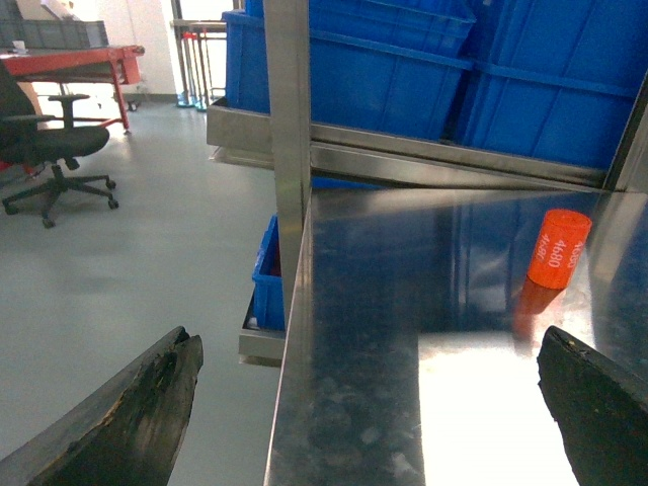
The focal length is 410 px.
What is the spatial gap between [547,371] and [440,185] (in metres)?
0.70

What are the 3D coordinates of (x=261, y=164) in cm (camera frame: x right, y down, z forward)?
(-13.3, -16.7, 78.6)

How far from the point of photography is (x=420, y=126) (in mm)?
835

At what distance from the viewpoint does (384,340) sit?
1.343 feet

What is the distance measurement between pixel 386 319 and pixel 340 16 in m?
0.58

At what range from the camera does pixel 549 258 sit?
464 mm

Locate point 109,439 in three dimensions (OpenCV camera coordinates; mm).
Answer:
(-37, 32, 68)

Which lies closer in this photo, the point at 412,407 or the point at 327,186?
the point at 412,407

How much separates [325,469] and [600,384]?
0.26 meters

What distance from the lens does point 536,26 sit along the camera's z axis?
691mm

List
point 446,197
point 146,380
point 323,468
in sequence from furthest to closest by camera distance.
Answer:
point 446,197
point 323,468
point 146,380

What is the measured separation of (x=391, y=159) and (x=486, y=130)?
0.678ft

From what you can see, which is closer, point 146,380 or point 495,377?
point 146,380

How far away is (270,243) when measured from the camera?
1140 mm

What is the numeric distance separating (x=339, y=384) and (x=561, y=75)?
27.61 inches

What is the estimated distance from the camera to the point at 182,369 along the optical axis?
0.09 meters

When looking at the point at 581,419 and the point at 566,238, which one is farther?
the point at 566,238

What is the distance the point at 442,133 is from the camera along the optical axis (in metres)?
0.89

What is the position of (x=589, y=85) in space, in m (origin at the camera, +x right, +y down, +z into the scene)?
(0.467, -0.298, 0.723)

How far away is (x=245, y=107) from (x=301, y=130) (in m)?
0.17

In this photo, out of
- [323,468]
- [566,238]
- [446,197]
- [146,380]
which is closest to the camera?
[146,380]

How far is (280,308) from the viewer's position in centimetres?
103.2

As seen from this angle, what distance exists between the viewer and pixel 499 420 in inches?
12.90
